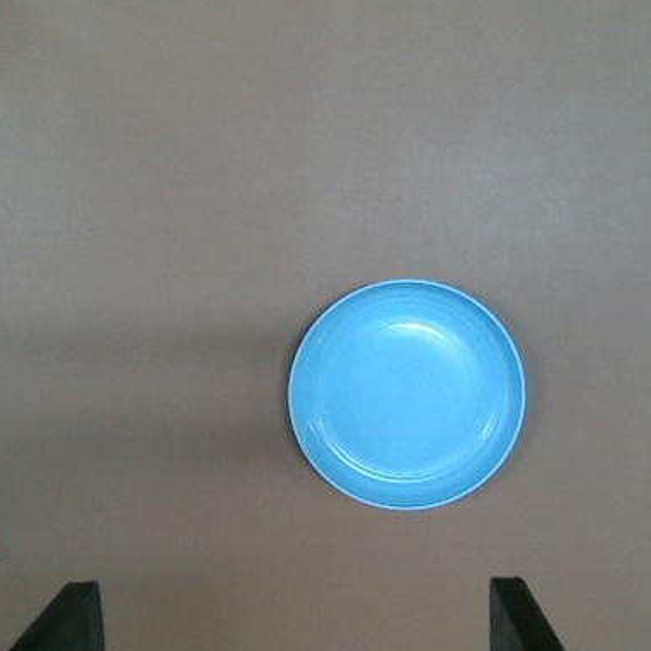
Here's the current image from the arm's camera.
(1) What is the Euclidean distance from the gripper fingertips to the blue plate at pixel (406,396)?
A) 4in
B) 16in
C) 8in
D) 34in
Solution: B
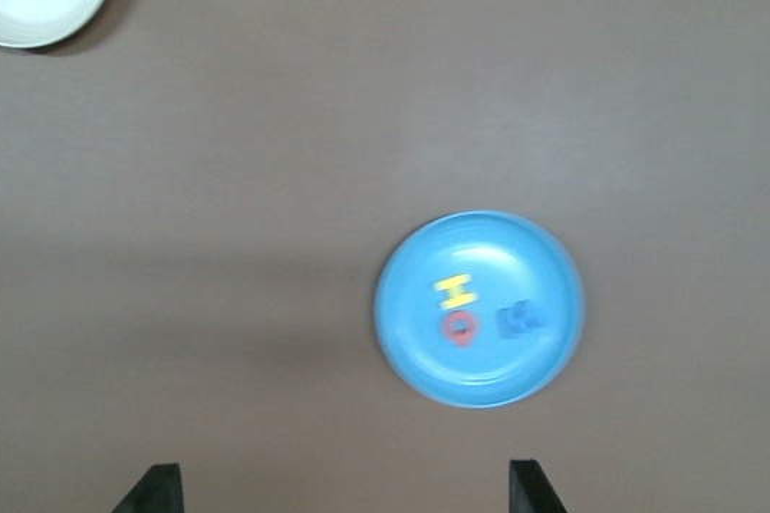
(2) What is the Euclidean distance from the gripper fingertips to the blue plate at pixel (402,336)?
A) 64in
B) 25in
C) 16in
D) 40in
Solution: C
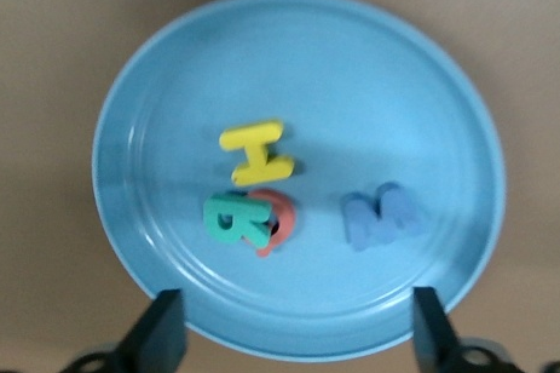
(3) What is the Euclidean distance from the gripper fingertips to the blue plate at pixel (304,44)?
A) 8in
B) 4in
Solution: B
